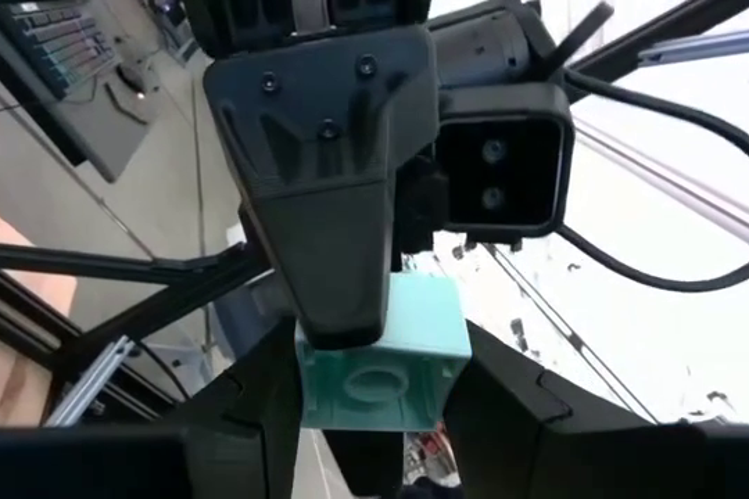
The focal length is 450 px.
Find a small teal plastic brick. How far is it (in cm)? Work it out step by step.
Pixel: (379, 369)
Endpoints: (298, 359), (471, 346)
Size in pixels = sqrt((471 - 298)^2 + (359 - 346)^2) = 173 px
True size: about 3.2 cm
Depth = focal length * true size / size in pixels = 450 * 3.2 / 173 = 8.3 cm
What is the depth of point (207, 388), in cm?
6.8
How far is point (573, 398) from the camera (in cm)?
6.5
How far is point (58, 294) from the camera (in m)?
0.64
